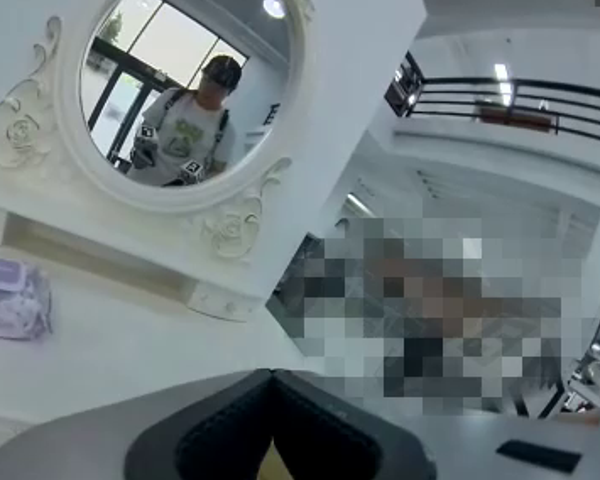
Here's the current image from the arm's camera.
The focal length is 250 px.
How far away does pixel (318, 22) sit from the point where this was shot? Measure in centimeters. Round it. Format: JSON
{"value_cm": 55}
depth from camera for pixel (46, 180)
Measure in centimeters. Round it. Format: JSON
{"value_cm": 35}
How far off is pixel (391, 426) from whoever took this picture? Measure in centimeters. Round it. Format: JSON
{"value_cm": 6}
Depth estimate for pixel (191, 372), please. Measure in centimeters. Round it. Format: JSON
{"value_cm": 34}
Looking at this photo, what's the depth of pixel (254, 249)? Measure in centimeters. Round it. Format: JSON
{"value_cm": 69}
Checking: how far is pixel (191, 372) from pixel (254, 249)? Measure in centimeters. Round it. Format: JSON
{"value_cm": 39}
